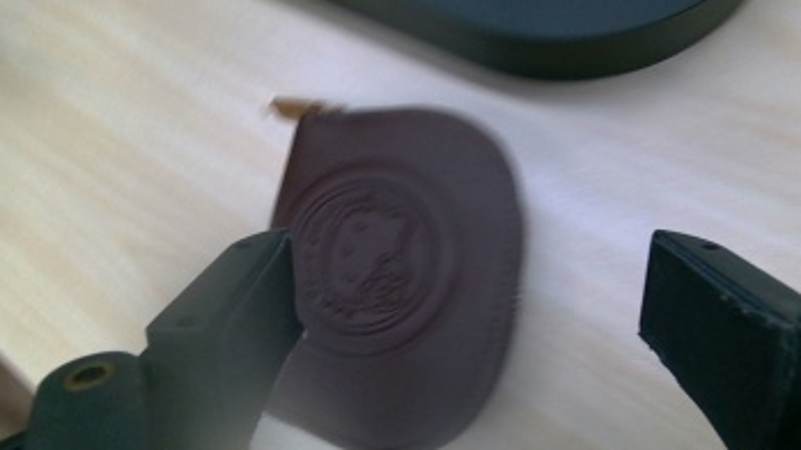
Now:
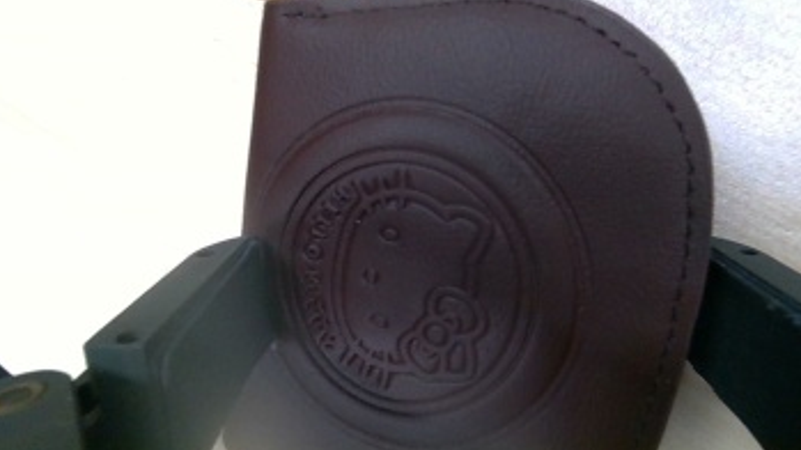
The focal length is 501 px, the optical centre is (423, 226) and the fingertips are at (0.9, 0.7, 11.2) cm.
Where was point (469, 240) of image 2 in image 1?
[402, 228]
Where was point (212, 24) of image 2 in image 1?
[257, 142]
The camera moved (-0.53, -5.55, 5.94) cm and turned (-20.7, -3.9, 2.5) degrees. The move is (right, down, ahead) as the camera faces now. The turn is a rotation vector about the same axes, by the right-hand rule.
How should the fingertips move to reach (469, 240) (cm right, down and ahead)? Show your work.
In image 1: (402, 228)
Lens distortion: small
Without the rotation = (402, 228) rotated by (20.7, 3.9, -2.5) degrees = (432, 39)
Shift in y = 39 - 240 = -201 px
Pixels from centre = 39 - 226 = -187 px
Depth = (focal length * move down - pixels from centre * move ahead) / shift = (501 * (-5.55) - (-187) * 5.94) / (-201) = (-2780.55 - (-1110.78)) / (-201) = -1669.77 / (-201) = 8.3 cm
Right of the camera = (x - centre x) * depth / focal length = (469 - 423) * 8.3 / 501 = 0.8 cm
Down from the camera = (y - centre y) * depth / focal length = (240 - 226) * 8.3 / 501 = 0.2 cm
Offset = (right, down, depth) - fingertips = (0.8, 0.2, 8.3) - (0.9, 0.7, 11.2) = (-0.1, -0.5, -2.9) cm
Between the fingers? maybe
